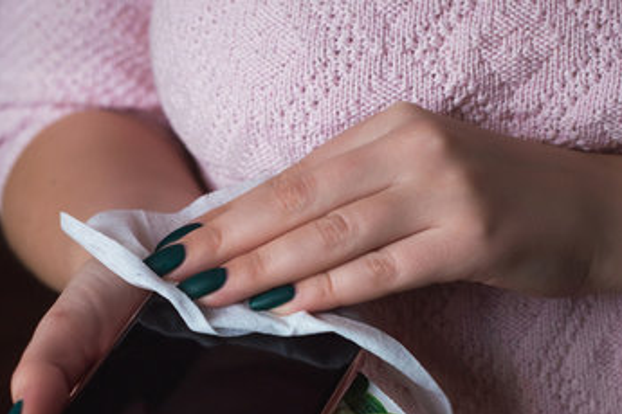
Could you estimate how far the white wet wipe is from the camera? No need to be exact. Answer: Somewhere near 50 cm.
